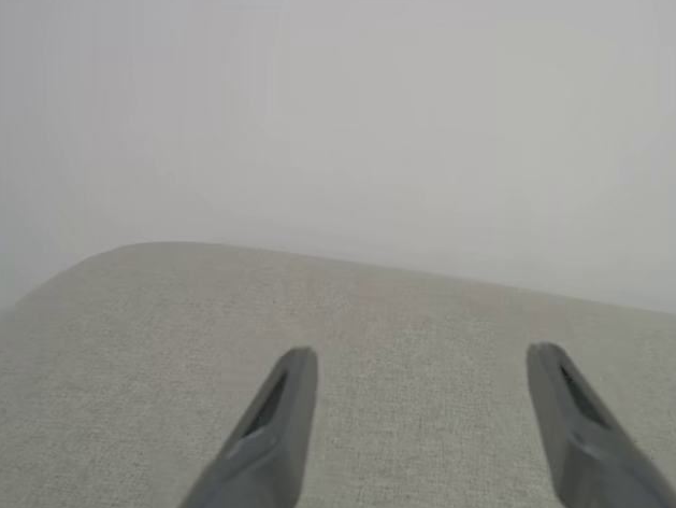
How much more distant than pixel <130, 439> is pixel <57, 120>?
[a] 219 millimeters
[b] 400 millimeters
b
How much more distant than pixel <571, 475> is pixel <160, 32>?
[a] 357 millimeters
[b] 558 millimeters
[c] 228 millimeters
b
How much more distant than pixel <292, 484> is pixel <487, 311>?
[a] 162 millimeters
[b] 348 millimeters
b
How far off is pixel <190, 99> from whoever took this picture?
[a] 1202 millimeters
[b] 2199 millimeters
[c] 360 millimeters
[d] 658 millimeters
d
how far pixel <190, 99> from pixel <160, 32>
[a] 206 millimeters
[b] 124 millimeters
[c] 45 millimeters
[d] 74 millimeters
d
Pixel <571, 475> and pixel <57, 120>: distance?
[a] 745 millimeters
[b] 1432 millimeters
a
